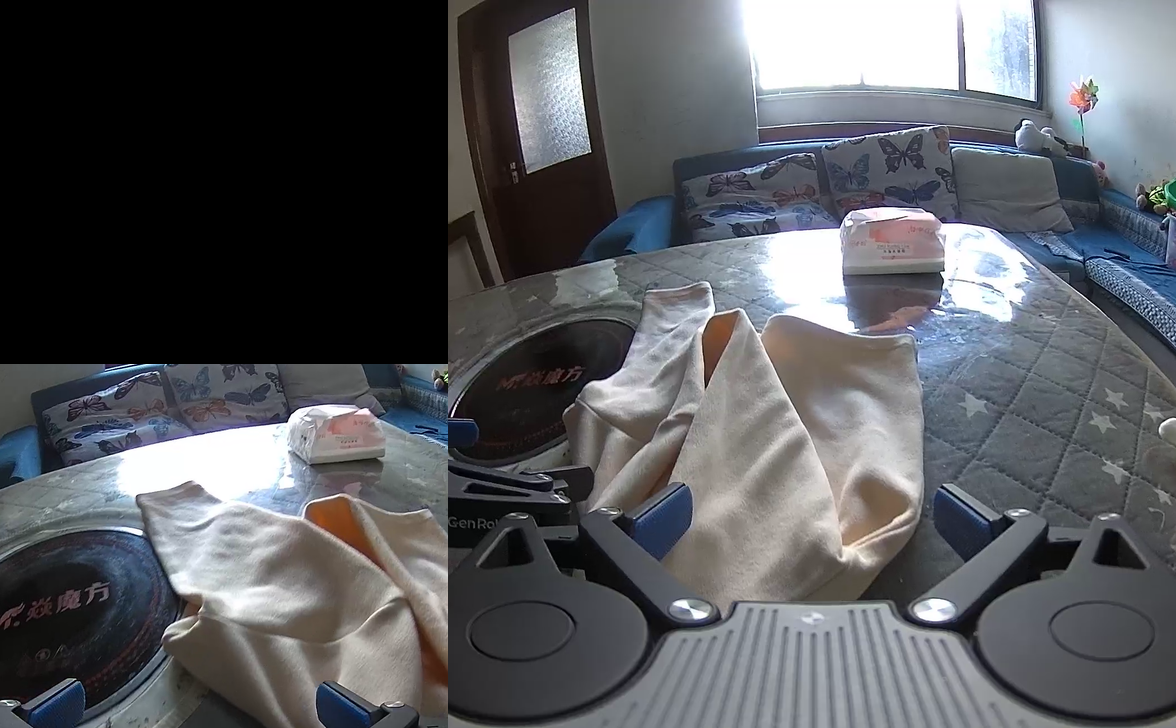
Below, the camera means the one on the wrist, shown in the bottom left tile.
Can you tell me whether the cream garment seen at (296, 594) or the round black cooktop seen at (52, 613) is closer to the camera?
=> I'd say the cream garment.
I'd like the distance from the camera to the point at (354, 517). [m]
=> It's roughly 0.227 m from the lens.
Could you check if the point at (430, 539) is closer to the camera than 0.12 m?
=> no
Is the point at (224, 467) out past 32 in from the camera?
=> no
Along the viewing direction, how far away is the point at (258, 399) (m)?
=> The camera is 1.802 m from the point at (258, 399).
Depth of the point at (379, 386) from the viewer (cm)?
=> About 204.5 cm from the camera.
